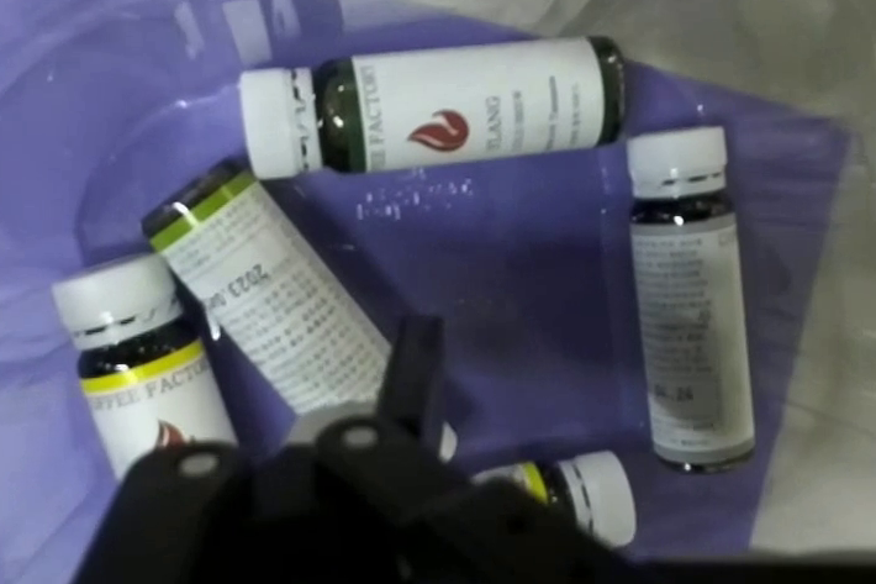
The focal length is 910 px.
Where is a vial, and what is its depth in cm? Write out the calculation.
Pixel: (682, 214)
Endpoints: (674, 131), (706, 470)
Size in pixels = √((706 − 674)² + (470 − 131)²) = 341 px
Actual size ≈ 7.9 cm
Depth = focal length × actual size ÷ size in pixels = 910 × 7.9 ÷ 341 = 21.1 cm
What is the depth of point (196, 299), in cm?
19.5
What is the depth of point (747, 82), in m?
0.225
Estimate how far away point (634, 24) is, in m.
0.216
